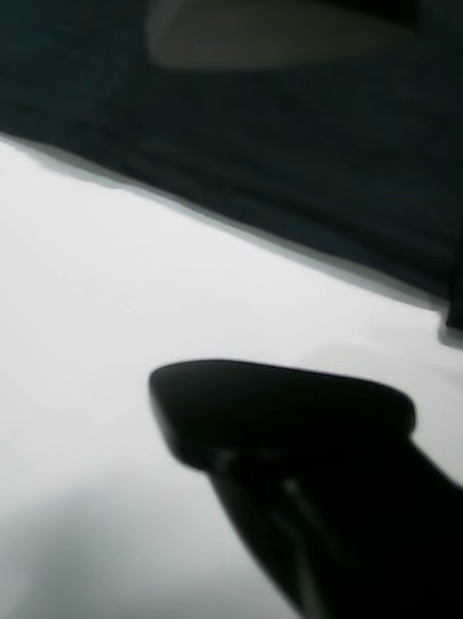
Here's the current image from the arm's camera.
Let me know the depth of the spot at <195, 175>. About 24.2 cm
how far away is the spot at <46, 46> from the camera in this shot About 25.5 cm
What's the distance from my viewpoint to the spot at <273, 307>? About 23.7 cm
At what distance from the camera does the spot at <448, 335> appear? About 22.5 cm
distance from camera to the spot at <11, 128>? About 25.8 cm
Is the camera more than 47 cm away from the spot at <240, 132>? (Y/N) N
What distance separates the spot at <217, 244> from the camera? About 24.1 cm
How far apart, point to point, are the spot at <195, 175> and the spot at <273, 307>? About 5.9 cm
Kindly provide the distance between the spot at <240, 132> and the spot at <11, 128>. About 10.2 cm
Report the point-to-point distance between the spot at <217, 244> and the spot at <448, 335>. About 8.9 cm
